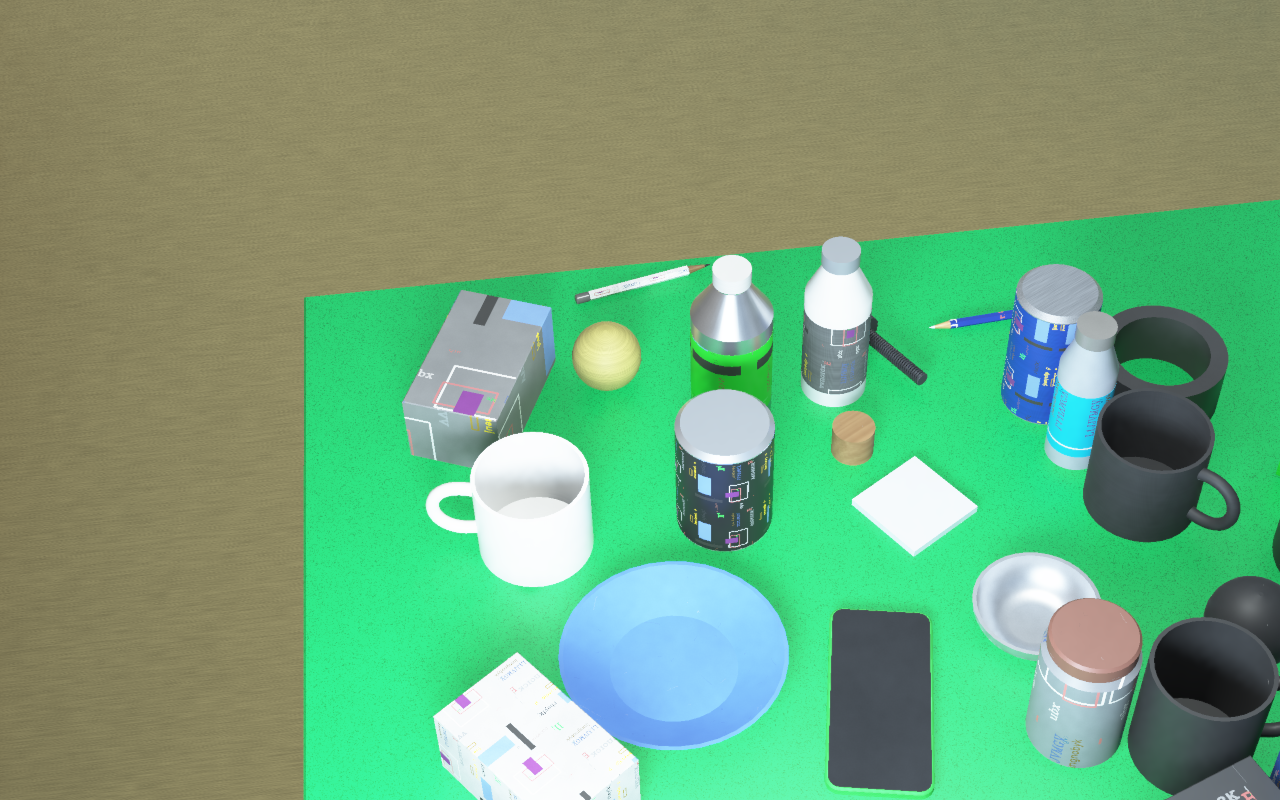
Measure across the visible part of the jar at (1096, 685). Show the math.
Real size ~ 6.5 cm
Endpoints: (1035, 670), (1132, 695)
Apparent size = sqrt((1132 - 1035)**2 + (695 - 670)**2) = 100 px
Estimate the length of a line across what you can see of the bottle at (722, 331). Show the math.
Real size ~ 6.3 cm
Endpoints: (690, 330), (772, 333)
Apparent size = sqrt((772 - 690)**2 + (333 - 330)**2) = 82 px
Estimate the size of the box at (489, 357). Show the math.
Real size ~ 14.5 cm
Endpoints: (441, 460), (516, 301)
Apparent size = sqrt((516 - 441)**2 + (460 - 301)**2) = 176 px
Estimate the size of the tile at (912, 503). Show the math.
Real size ~ 6.9 cm
Endpoints: (882, 478), (947, 532)
Apparent size = sqrt((947 - 882)**2 + (532 - 478)**2) = 85 px
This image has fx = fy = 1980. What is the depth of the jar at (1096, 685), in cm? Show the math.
Distance = focal length * real size / apparent size = 1980 * 6.5 / 100 = 128.7 cm
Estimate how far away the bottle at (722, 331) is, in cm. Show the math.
Distance = focal length * real size / apparent size = 1980 * 6.3 / 82 = 152.1 cm
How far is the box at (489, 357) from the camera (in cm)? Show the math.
Distance = focal length * real size / apparent size = 1980 * 14.5 / 176 = 163.1 cm
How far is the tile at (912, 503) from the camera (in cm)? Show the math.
Distance = focal length * real size / apparent size = 1980 * 6.9 / 85 = 160.7 cm
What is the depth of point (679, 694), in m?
1.416
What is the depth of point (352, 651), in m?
1.455
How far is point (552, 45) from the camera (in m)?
2.957
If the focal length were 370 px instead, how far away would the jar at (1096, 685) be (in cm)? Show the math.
Distance = focal length * real size / apparent size = 370 * 6.5 / 100 = 24.1 cm
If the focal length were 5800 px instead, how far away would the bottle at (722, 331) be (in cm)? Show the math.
Distance = focal length * real size / apparent size = 5800 * 6.3 / 82 = 445.6 cm
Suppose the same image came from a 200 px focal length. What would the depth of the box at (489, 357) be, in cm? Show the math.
Distance = focal length * real size / apparent size = 200 * 14.5 / 176 = 16.5 cm
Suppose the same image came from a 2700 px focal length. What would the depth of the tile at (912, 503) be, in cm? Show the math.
Distance = focal length * real size / apparent size = 2700 * 6.9 / 85 = 219.2 cm
